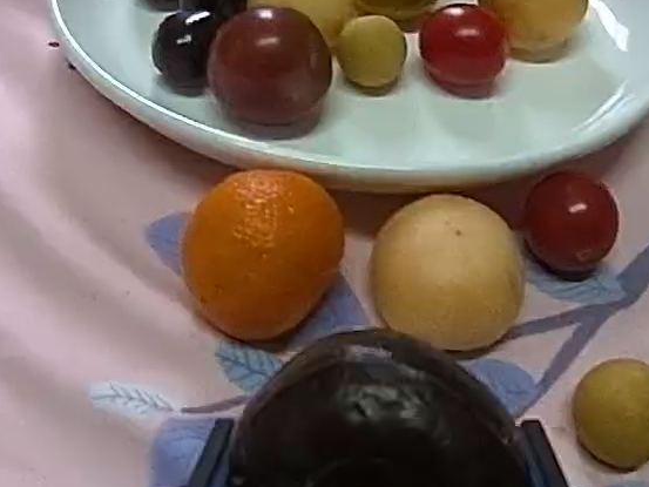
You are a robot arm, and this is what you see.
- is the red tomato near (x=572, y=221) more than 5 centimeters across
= no
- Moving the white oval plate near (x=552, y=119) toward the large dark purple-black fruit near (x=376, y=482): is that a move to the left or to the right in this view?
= left
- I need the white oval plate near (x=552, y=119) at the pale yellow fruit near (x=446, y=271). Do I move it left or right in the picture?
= left
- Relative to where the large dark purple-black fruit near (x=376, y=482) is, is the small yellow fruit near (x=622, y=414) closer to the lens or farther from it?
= farther
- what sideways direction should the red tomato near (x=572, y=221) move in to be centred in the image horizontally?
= left
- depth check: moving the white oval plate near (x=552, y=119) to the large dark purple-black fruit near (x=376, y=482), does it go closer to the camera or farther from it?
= closer
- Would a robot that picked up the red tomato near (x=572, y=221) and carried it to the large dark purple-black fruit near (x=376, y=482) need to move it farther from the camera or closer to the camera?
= closer
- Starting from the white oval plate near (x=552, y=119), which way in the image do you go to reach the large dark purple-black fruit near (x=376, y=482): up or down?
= down
